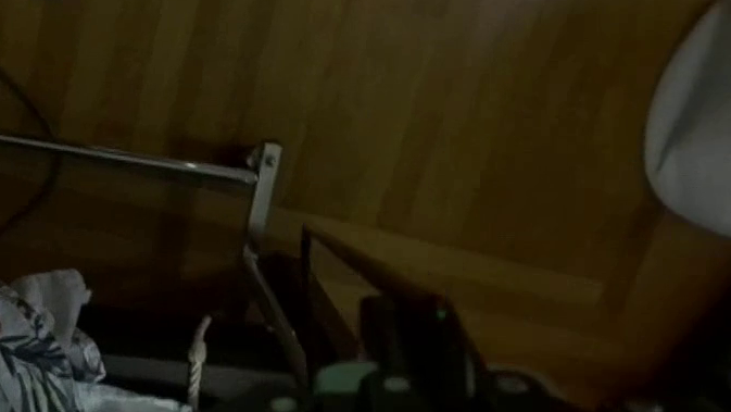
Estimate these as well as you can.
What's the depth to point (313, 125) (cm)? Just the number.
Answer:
128
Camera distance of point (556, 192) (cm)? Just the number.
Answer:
145
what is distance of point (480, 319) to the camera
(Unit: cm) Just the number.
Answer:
148
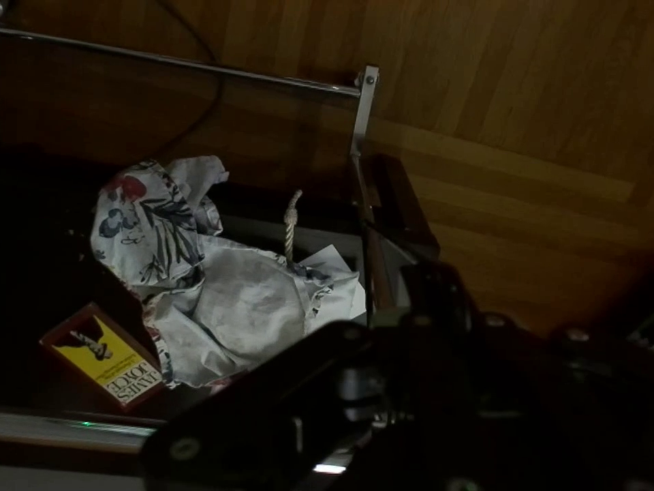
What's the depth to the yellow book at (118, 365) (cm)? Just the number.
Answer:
81
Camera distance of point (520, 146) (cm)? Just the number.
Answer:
115
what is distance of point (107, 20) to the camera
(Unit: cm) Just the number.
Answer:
101
